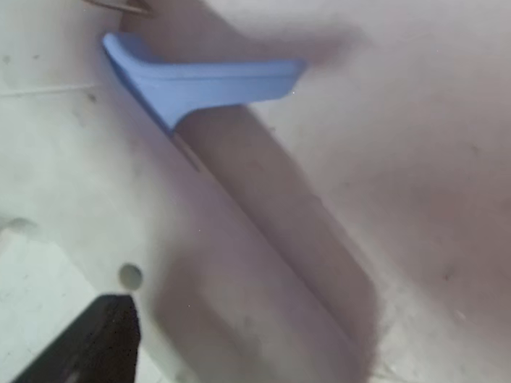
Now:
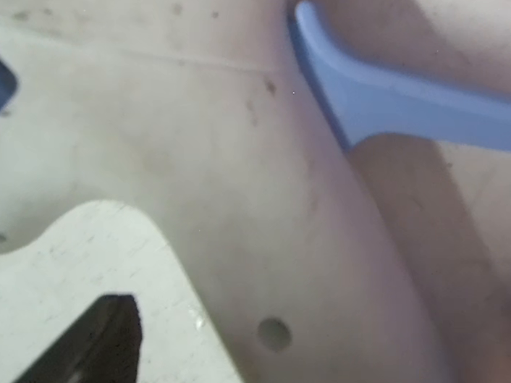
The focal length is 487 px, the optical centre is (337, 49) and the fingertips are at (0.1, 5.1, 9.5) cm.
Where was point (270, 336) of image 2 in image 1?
[128, 278]
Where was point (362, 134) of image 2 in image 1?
[177, 116]
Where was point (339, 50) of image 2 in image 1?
[138, 59]
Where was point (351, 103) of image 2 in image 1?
[159, 96]
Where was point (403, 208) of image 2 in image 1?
[248, 173]
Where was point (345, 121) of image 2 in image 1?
[161, 110]
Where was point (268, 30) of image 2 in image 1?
[84, 59]
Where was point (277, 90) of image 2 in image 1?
[98, 99]
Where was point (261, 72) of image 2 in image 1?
[82, 88]
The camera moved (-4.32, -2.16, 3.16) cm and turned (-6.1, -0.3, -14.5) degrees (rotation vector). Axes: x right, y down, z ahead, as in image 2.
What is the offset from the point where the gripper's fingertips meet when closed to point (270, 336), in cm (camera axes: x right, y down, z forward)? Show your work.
In image 1: (128, 278)
Lens distortion: small
Without the rotation = (128, 278) rotated by (6.1, 0.3, 14.5) degrees = (96, 162)
Shift in x = 96 - 270 = -174 px
Pixels from centre = 96 - 337 = -241 px
Depth = (focal length * move right - pixels from centre * move ahead) / shift = (487 * (-4.32) - (-241) * 3.16) / (-174) = (-2103.84 - (-761.56)) / (-174) = -1342.28 / (-174) = 7.7 cm
Right of the camera ~ -1.1 cm
Down from the camera ~ 4.2 cm
From the fingertips = (right, down, depth) - fingertips = (-1.1, 4.2, 7.7) - (0.1, 5.1, 9.5) = (-1.2, -0.9, -1.8) cm
Would the fingertips close on that exact spot? maybe
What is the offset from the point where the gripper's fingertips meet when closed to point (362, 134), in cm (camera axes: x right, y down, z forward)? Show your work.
In image 1: (177, 116)
Lens distortion: small
Without the rotation = (177, 116) rotated by (6.1, 0.3, 14.5) degrees = (175, 23)
Shift in x = 175 - 362 = -187 px
Pixels from centre = 175 - 337 = -162 px
Depth = (focal length * move right - pixels from centre * move ahead) / shift = (487 * (-4.32) - (-162) * 3.16) / (-187) = (-2103.84 - (-511.92)) / (-187) = -1591.92 / (-187) = 8.5 cm
Right of the camera = (x - centre x) * depth / focal length = (362 - 337) * 8.5 / 487 = 0.4 cm
Down from the camera = (y - centre y) * depth / focal length = (134 - 49) * 8.5 / 487 = 1.5 cm
From the fingertips = (right, down, depth) - fingertips = (0.4, 1.5, 8.5) - (0.1, 5.1, 9.5) = (0.3, -3.6, -1.0) cm
Would the fingertips close on that exact spot? no
